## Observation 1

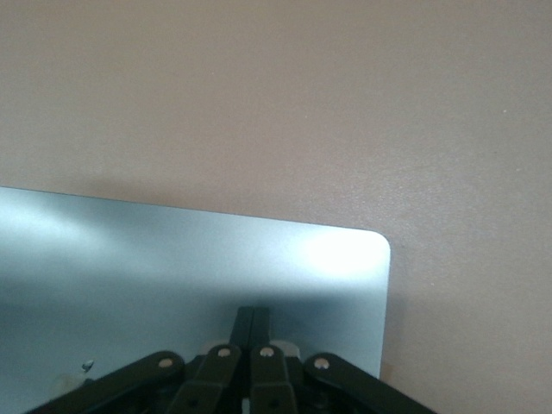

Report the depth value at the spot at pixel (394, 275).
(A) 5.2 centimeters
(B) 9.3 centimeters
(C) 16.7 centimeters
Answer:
(C)
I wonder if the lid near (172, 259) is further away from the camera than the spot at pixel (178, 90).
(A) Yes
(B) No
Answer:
(B)
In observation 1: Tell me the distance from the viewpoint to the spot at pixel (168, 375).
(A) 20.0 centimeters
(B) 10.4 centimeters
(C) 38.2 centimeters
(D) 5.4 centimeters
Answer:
(B)
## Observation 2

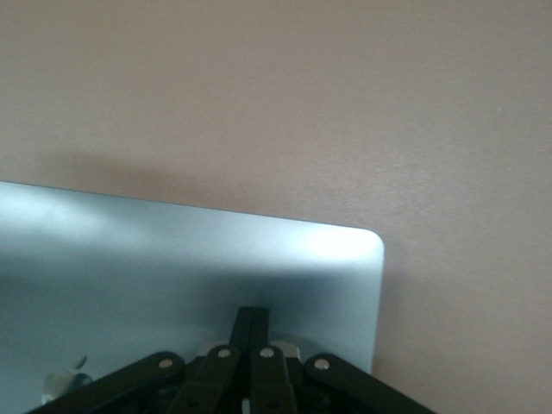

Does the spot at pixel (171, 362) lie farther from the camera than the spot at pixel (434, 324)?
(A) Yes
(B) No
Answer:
(B)
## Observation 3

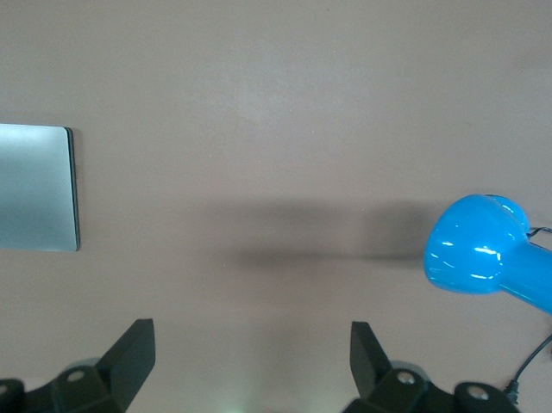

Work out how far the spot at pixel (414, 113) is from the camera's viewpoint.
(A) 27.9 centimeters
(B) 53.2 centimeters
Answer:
(B)
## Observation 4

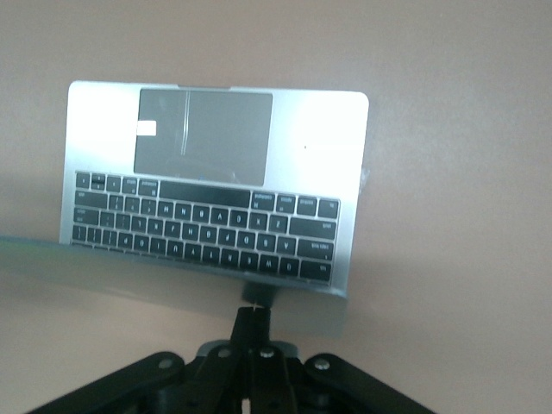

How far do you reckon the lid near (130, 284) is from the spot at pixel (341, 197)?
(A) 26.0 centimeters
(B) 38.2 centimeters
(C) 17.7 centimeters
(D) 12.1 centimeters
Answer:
(C)
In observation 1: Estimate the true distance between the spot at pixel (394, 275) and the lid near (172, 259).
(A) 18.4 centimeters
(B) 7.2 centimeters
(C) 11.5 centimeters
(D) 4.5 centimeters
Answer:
(C)
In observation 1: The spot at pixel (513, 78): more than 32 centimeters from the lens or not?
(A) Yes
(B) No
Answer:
(B)
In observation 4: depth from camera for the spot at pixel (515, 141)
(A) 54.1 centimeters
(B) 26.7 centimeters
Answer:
(B)
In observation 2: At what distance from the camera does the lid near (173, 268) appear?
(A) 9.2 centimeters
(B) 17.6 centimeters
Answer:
(B)
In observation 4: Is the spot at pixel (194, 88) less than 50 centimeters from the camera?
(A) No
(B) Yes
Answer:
(B)
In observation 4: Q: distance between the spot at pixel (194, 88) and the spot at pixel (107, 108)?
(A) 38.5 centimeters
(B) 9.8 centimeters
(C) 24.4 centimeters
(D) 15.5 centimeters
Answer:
(B)
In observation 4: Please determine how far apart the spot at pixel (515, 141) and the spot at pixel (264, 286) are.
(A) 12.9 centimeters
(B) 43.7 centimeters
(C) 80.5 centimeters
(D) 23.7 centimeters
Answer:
(D)
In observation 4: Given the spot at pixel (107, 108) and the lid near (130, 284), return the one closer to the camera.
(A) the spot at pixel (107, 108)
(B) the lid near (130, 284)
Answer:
(B)
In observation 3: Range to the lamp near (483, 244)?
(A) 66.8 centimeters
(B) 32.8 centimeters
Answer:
(B)
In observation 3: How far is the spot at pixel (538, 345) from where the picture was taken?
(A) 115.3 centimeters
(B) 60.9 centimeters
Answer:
(B)
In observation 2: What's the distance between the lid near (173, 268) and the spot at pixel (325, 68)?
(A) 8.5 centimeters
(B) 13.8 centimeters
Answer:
(B)
